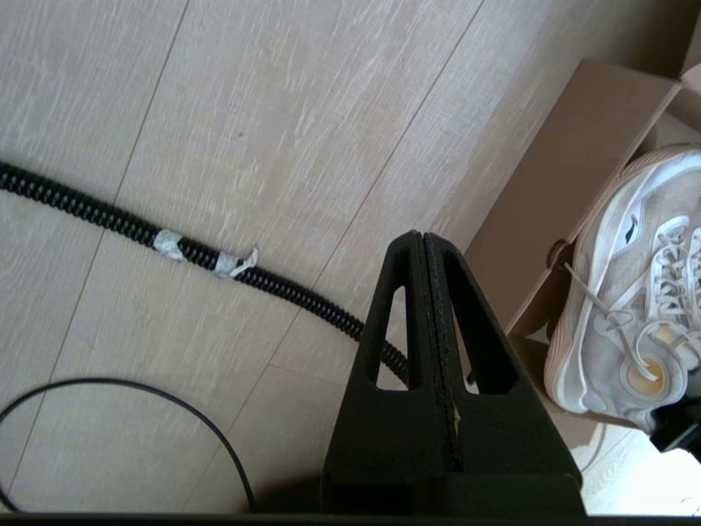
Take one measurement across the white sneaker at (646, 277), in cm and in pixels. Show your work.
Actual span ≈ 27.0 cm
Edge pixels: (612, 416), (680, 145)
Span in pixels = √((680 - 612)² + (416 - 145)²) = 279 px
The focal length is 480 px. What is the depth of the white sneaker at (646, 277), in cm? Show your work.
Depth = focal length · actual span / span in pixels = 480 · 27.0 / 279 = 46.5 cm
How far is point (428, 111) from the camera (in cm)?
44.0
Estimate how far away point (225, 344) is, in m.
0.533
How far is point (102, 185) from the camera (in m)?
0.419
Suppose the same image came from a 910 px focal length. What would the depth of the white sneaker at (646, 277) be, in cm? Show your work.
Depth = focal length · actual span / span in pixels = 910 · 27.0 / 279 = 88.1 cm
